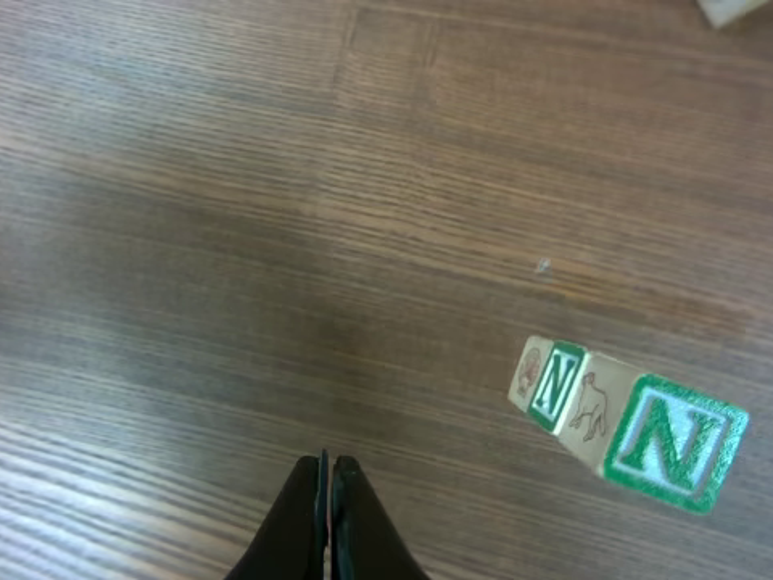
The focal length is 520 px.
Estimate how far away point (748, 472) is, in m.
0.22
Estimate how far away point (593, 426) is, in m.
0.15
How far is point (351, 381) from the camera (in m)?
0.23
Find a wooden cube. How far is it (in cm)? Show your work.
Location: (653, 434)
Opposite edges: (599, 476), (641, 371)
Apparent size = √((641 − 599)² + (476 − 371)²) = 113 px
True size ≈ 3.0 cm
Distance = focal length × true size / apparent size = 520 × 3.0 / 113 = 13.8 cm
